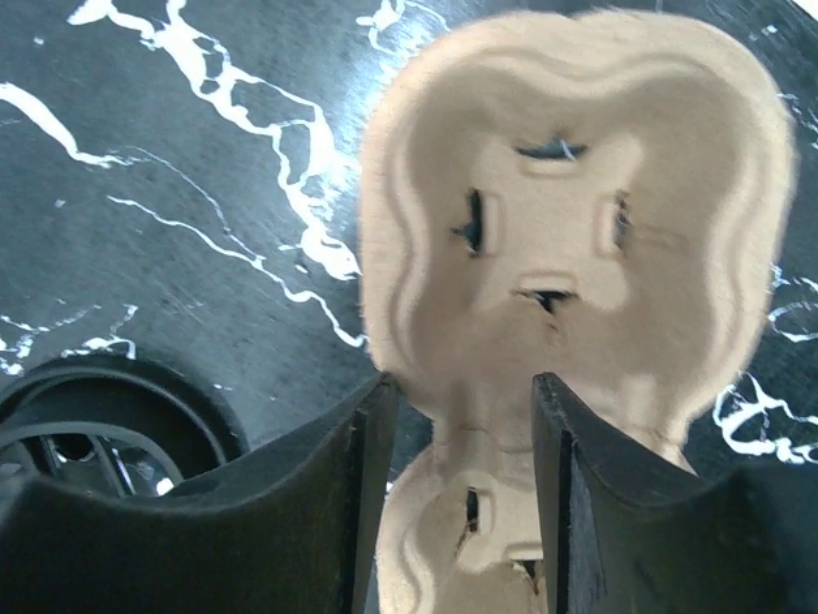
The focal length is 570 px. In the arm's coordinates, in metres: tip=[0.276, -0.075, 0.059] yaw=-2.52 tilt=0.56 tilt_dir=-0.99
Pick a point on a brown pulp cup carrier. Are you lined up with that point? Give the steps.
Brown pulp cup carrier: at (578, 155)
Going straight down, the gripper lands at: (460, 363)
Offset right in the picture ≈ 0.037 m
Offset up in the picture ≈ 0.056 m
Picture right, in the arm's axes = (cos(yaw), sin(yaw)) = (cos(-2.52), sin(-2.52)) = (-0.813, -0.582)
Picture up, in the arm's axes = (-sin(yaw), cos(yaw)) = (0.582, -0.813)
Move = offset right × picture right + offset up × picture up = 0.037 × (-0.813, -0.582) + 0.056 × (0.582, -0.813) = (0.003, -0.067) m
New position = tip + move = (0.276, -0.075) + (0.003, -0.067) = (0.279, -0.142) m
Distance to move = √(0.003² + (-0.067)²) = 0.067 m
Lined up (within 0.02 m)? 0.067 ≥ 0.02, so no
